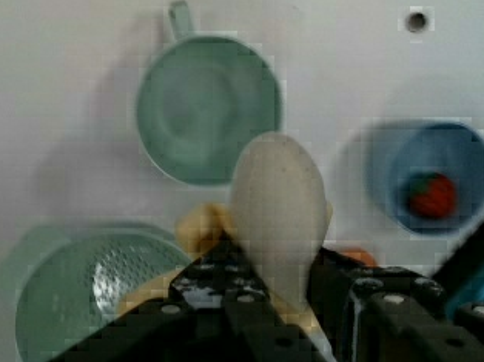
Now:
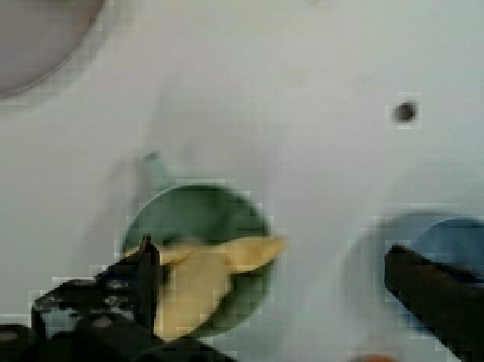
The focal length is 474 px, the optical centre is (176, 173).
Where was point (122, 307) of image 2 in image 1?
on the gripper
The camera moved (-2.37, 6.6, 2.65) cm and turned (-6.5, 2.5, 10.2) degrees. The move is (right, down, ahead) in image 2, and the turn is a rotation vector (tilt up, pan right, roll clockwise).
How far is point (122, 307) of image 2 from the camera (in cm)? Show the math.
In image 1: it moves with the camera, so can't triangulate
Depth ≈ 11.1 cm
